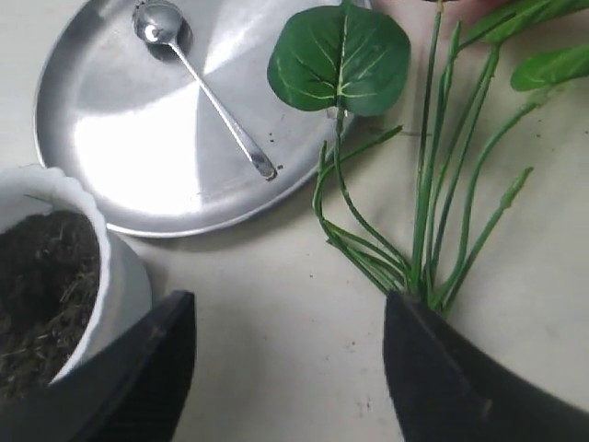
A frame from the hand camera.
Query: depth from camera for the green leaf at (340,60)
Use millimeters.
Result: 247mm from the camera.
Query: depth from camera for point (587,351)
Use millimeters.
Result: 217mm from the camera.
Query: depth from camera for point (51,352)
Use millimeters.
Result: 226mm from the camera.
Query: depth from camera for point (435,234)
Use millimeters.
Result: 254mm from the camera.
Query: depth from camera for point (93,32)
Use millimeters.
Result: 376mm from the camera.
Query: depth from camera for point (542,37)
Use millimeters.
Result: 285mm from the camera.
